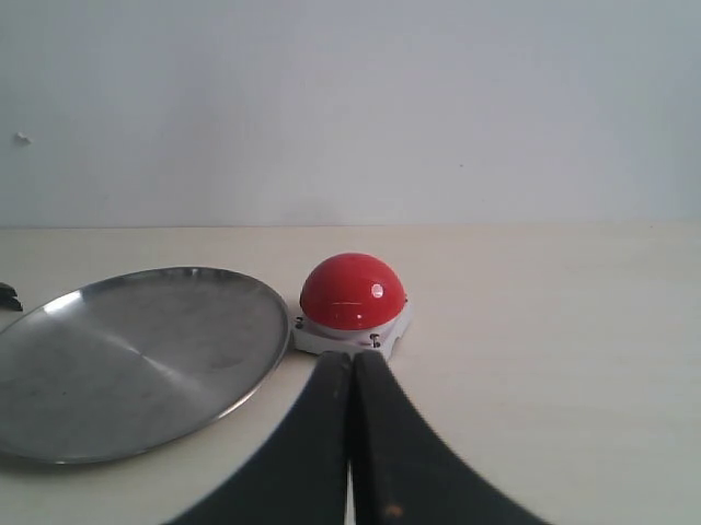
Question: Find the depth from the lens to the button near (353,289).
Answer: Estimated at 45.1 cm.

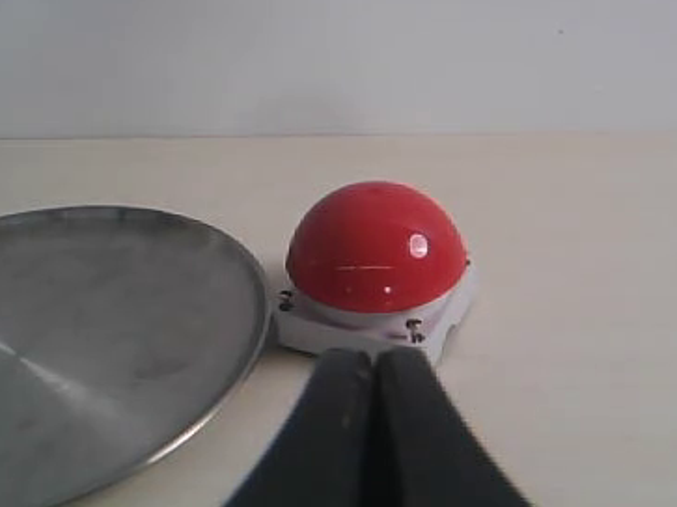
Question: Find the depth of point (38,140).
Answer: Estimated at 75.7 cm.

